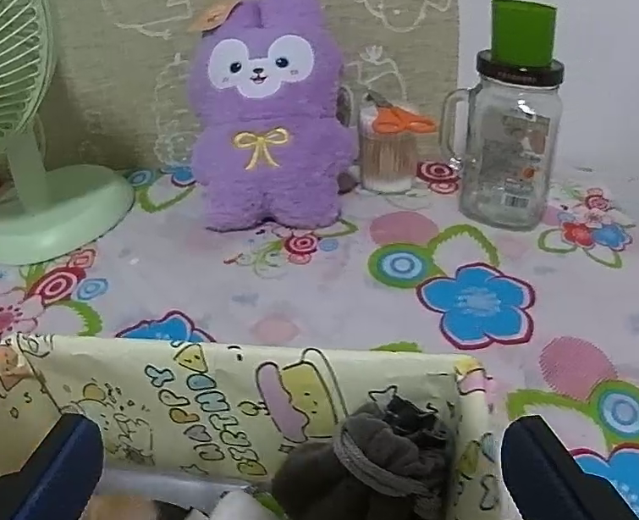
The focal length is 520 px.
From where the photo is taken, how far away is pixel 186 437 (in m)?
0.205

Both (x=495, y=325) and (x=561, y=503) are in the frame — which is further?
(x=495, y=325)

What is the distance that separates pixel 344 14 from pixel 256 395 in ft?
1.319

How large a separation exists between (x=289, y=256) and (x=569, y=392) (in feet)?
0.749

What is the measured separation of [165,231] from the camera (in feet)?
1.468

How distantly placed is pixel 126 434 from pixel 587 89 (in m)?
0.532

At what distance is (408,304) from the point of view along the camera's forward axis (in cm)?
35.3

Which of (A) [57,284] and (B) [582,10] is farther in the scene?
(B) [582,10]

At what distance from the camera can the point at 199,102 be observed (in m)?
0.434

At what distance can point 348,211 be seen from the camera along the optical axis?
0.456 m

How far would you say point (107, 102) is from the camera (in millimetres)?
523

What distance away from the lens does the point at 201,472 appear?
218 mm

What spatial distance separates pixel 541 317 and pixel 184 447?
0.246 meters

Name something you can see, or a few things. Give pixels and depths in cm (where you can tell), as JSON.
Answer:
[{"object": "table", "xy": [219, 289], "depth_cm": 37.7}, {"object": "clear glass mug jar", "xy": [513, 153]}]

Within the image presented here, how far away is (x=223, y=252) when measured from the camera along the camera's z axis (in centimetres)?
41.5

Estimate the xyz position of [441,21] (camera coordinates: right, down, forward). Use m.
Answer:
(0.120, -0.233, 0.463)

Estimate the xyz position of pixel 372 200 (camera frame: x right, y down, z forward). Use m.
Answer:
(0.048, -0.054, 0.470)

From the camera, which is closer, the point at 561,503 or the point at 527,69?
the point at 561,503
